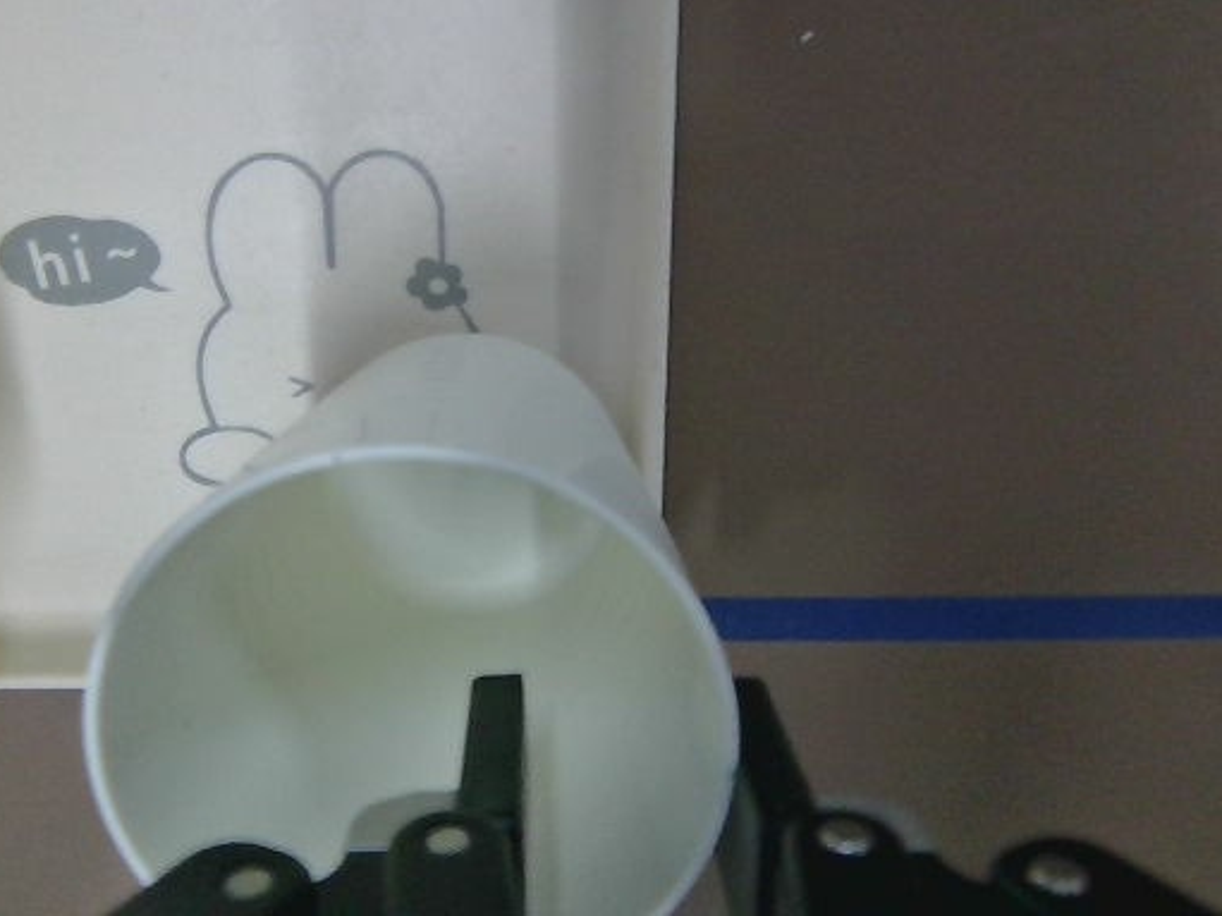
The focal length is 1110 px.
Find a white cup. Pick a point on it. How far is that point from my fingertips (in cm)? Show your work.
Where the fingertips would meet: at (632, 744), depth ≈ 16.0 cm
White cup: at (453, 522), depth ≈ 20.6 cm
Forward = object depth − fingertip depth = 20.6 − 16.0 = 4.6 cm
Right of the fingertips ≈ -3.0 cm
Down from the fingertips ≈ -2.5 cm
Total distance = √(forward² + right² + down²) = √(4.6² + (-3.0)² + (-2.5)²) = 6.0 cm
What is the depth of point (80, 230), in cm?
19.4
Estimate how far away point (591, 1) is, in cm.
18.3
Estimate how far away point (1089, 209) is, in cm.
19.7
